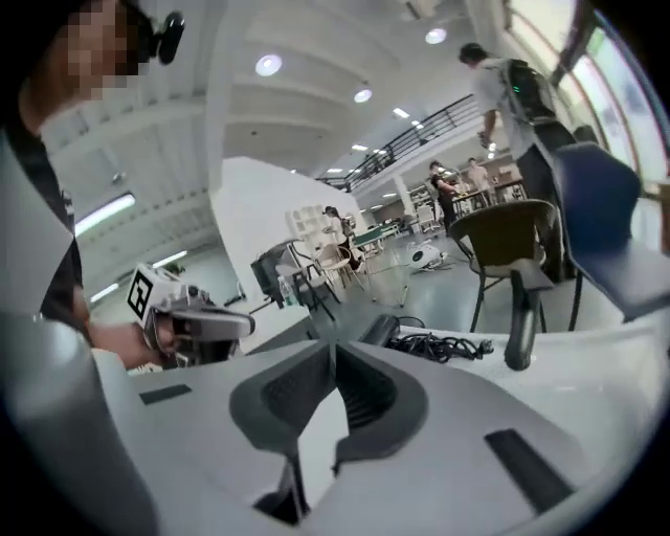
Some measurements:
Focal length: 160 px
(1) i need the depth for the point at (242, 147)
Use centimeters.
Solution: 486.1 centimeters
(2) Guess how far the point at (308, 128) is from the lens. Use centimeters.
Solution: 530.0 centimeters
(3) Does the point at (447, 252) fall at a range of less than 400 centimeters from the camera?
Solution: yes
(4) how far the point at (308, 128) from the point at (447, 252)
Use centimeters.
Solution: 695.2 centimeters
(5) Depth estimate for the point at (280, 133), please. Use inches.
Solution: 200.2 inches
